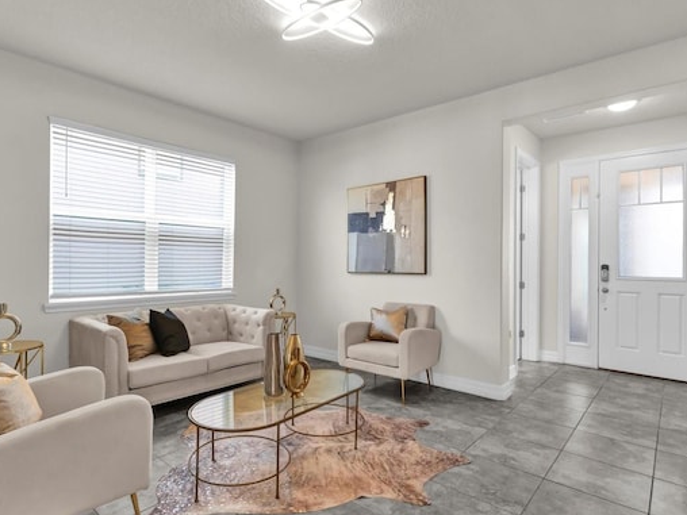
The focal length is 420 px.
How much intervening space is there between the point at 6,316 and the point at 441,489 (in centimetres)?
291

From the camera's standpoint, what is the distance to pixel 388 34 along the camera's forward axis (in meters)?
2.95

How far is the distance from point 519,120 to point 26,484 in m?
4.16

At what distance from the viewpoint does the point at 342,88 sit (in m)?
3.86

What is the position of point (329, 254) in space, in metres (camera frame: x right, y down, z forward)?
(-0.19, -0.03, 5.23)

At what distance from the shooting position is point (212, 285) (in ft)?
15.0

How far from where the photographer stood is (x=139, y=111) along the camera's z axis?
12.7 ft

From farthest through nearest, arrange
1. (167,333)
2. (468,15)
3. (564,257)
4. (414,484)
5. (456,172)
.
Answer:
(564,257), (456,172), (167,333), (468,15), (414,484)

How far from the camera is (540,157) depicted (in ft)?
17.6

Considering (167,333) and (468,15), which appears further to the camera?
(167,333)

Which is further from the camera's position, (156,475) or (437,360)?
(437,360)

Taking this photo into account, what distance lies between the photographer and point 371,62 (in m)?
3.37

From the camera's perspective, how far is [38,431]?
4.84 feet

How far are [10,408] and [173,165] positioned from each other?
3022mm

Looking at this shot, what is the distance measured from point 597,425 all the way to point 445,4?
10.5 feet

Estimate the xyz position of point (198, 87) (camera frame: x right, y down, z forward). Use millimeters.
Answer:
(-1328, -1547, 3756)

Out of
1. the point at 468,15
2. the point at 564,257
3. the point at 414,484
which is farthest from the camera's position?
the point at 564,257

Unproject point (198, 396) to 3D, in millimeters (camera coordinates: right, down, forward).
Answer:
(-1360, 1301, 3809)

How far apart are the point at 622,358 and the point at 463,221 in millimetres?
2512

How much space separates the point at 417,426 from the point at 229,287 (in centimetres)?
258

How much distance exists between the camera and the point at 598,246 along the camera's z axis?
4985 mm

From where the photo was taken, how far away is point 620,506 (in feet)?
7.25

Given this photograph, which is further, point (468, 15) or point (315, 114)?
point (315, 114)
